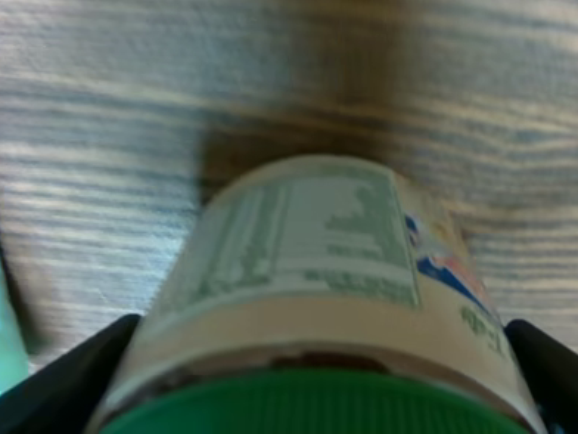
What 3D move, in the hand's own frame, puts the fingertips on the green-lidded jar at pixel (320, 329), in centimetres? left by 0.1; up by 2.8; back by 2.6
